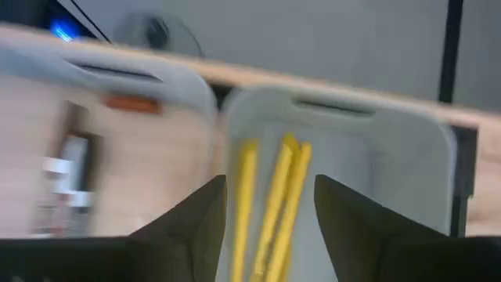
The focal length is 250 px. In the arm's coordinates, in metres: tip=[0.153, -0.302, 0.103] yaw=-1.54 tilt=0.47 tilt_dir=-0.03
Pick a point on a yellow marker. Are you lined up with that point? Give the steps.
Yellow marker: pixel (244, 193)
Spot straight below the gripper: (257, 178)
Gap right in the image ~ -0.010 m
Gap up in the image ~ -0.012 m
Image right, in the arm's axes = (cos(yaw), sin(yaw)) = (cos(-1.54), sin(-1.54)) = (0.031, -1.000)
Image up, in the arm's axes = (-sin(yaw), cos(yaw)) = (1.000, 0.031)
Move = gap right * image right + gap up * image up = -0.010 * (0.031, -1.000) + (-0.012) * (1.000, 0.031) = (-0.012, 0.010) m
Goal = tip + move = (0.153, -0.302) + (-0.012, 0.010) = (0.141, -0.292) m
Distance to move = sqrt((-0.012)**2 + 0.010**2) = 0.016 m
Lined up (within 0.02 m)? 0.016 < 0.02, so yes
